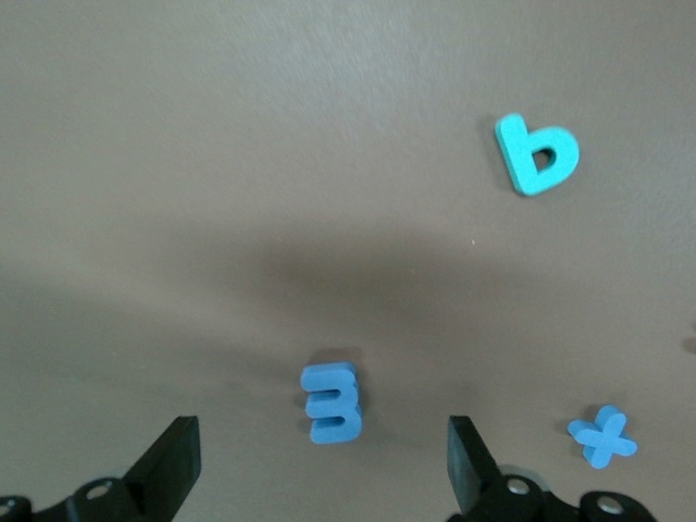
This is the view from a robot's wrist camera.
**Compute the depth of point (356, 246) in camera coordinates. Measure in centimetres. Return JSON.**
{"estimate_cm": 17.6}

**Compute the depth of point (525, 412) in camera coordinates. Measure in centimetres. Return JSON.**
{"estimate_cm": 19.5}

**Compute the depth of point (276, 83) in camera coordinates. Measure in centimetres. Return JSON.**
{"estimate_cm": 16.0}

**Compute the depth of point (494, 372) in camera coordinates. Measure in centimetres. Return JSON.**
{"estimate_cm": 19.0}

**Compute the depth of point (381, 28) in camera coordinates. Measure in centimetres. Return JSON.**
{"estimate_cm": 15.5}

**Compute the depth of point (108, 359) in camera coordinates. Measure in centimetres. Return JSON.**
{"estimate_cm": 18.8}

